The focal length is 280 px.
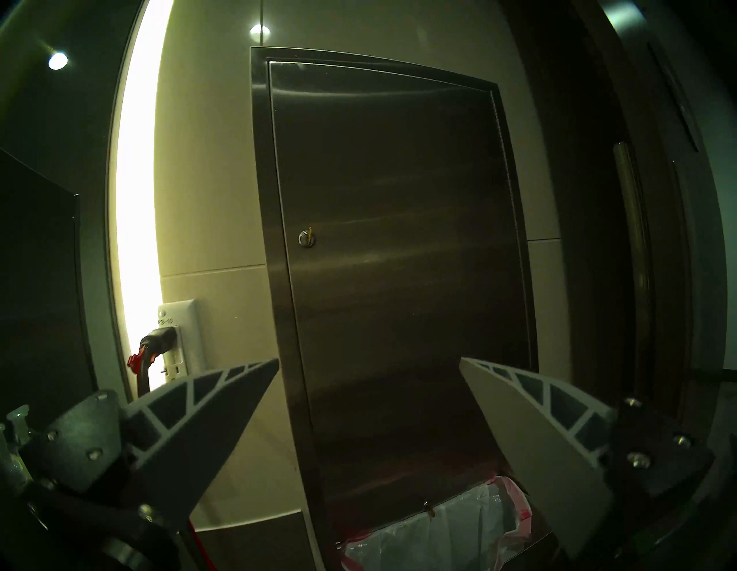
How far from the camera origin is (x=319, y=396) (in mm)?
353

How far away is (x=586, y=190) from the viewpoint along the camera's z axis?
51.9 centimetres

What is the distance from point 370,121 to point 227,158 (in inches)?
7.98

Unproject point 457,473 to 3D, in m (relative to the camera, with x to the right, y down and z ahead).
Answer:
(0.166, 0.343, 0.477)

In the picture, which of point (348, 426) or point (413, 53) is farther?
point (413, 53)

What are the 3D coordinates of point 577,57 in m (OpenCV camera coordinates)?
(0.451, -0.493, 0.457)

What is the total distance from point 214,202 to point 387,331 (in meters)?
0.276

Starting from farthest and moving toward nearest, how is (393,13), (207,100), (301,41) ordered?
(393,13), (301,41), (207,100)

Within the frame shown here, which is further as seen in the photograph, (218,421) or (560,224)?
(560,224)

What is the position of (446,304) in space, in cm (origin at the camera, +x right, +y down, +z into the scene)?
(12.1, 2.7, 42.2)

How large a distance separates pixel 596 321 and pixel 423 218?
49.4cm

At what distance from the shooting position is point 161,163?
29.6 cm

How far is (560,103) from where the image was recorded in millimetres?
508

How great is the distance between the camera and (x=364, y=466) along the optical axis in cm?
38.1

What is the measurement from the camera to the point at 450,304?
424mm

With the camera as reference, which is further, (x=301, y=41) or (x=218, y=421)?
(x=301, y=41)

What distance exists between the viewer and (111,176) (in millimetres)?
240

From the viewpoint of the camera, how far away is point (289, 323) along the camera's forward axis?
0.341 m

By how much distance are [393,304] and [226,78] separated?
0.380 metres

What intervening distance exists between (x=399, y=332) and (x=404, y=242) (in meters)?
0.128

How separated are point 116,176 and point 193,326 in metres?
0.200

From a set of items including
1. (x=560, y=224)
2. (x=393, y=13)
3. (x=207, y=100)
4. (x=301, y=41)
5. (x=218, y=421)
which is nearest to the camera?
(x=218, y=421)

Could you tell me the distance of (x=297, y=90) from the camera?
346 millimetres
